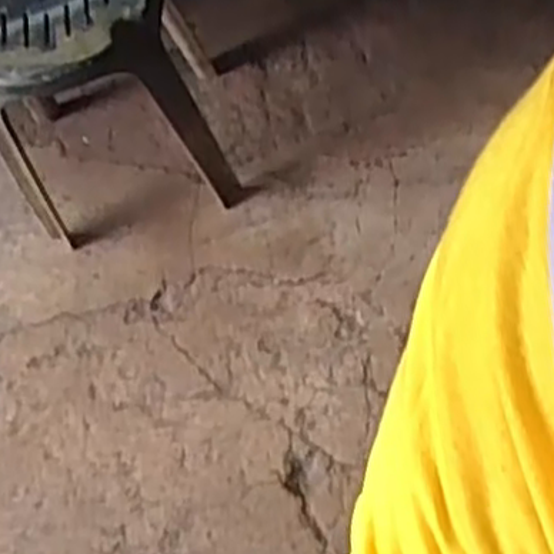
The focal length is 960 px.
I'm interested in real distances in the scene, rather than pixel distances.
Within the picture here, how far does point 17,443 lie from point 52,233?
33.6cm

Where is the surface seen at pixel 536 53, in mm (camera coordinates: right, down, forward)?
(457, -395, 1620)

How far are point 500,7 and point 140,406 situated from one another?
0.900 m

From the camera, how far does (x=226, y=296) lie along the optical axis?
158.7cm

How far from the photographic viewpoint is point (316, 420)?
1.471 m

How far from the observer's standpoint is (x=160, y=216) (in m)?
1.676

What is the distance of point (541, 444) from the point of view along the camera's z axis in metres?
0.221

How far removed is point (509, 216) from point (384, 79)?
152.7cm

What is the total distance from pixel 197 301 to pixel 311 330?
0.639 ft

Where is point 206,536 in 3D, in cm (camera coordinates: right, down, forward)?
(-9.5, 36.5, 142.5)

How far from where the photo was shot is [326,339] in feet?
5.026

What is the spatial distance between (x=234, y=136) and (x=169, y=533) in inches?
26.75

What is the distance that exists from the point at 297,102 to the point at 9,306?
603mm

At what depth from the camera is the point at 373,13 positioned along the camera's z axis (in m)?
1.792

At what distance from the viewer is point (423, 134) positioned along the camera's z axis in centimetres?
162.6

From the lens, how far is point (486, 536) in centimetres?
27.3

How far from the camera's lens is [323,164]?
5.442 feet

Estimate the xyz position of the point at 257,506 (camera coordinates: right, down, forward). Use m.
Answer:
(-0.023, 0.328, 1.435)
